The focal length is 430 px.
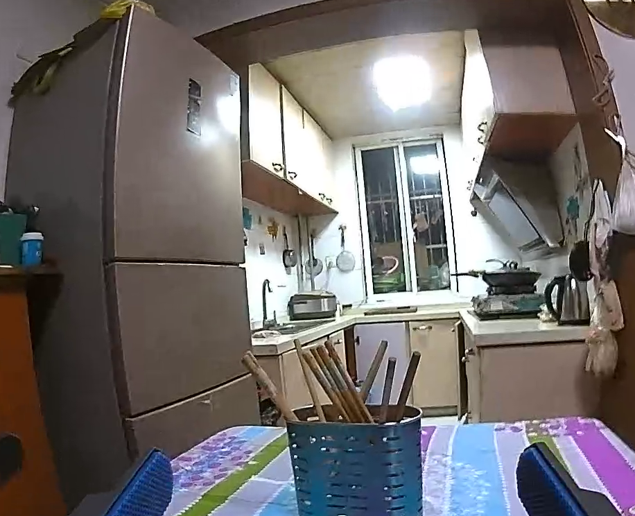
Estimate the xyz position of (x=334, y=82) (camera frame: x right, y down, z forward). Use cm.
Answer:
(9.6, -114.5, 260.8)

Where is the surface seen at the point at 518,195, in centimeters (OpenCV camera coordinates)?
(103.0, -35.3, 203.1)

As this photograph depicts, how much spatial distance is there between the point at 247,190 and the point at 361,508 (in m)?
2.347

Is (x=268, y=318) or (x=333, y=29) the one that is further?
(x=268, y=318)

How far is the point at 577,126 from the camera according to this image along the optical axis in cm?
156.7

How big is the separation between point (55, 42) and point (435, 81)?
2.224m

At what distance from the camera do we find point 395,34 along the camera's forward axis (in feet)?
5.354

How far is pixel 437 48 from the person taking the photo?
219.2cm

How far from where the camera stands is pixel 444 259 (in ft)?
11.493

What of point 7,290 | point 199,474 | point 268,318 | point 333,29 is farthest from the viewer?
point 268,318

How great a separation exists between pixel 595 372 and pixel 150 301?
4.589 ft

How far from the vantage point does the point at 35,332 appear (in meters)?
0.986

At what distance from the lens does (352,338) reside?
304.2cm

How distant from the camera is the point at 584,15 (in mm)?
1184

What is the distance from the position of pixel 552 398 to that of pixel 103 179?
164.9cm

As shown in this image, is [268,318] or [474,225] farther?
[474,225]

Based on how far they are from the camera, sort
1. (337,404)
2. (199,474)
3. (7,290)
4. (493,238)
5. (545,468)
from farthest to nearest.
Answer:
1. (493,238)
2. (7,290)
3. (199,474)
4. (337,404)
5. (545,468)

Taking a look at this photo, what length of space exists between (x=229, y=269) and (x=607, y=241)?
1232 millimetres

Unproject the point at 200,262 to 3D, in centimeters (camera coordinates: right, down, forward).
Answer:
(-31.9, 0.7, 114.1)

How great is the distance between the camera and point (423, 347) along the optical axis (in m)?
2.916

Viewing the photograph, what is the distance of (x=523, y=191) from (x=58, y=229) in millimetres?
2051

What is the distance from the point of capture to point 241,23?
157.6cm
